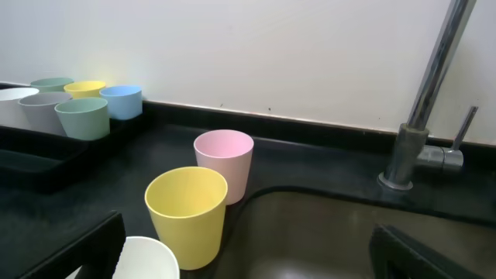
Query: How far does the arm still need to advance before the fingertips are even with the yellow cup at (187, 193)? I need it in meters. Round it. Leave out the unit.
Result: 0.15
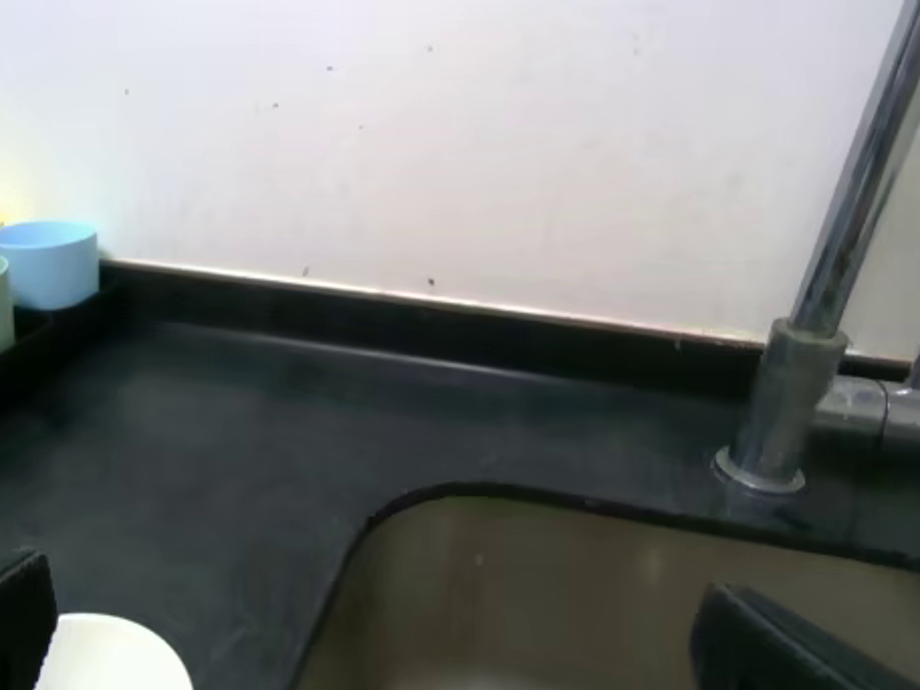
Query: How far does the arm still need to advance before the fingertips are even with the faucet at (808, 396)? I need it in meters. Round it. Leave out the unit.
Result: 0.23
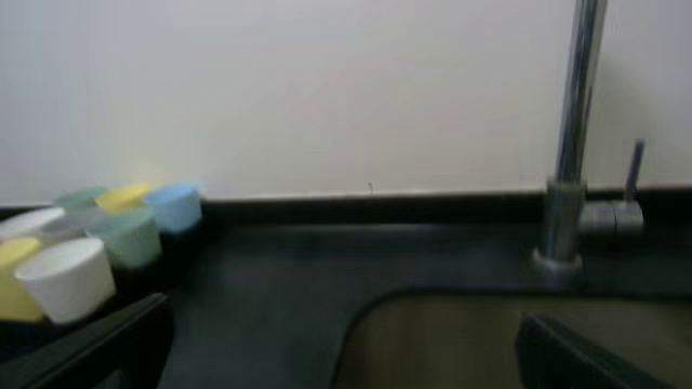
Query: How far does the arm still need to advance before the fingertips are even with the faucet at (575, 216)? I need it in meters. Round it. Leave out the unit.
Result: 0.24
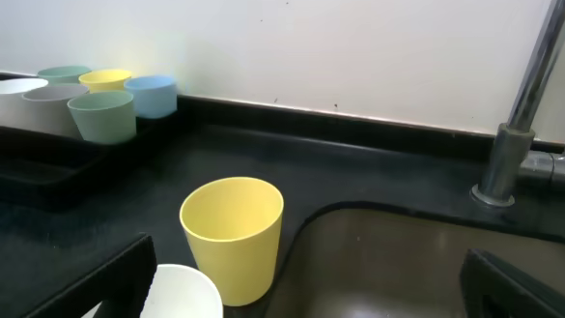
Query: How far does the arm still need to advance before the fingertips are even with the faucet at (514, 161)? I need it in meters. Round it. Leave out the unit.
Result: 0.23
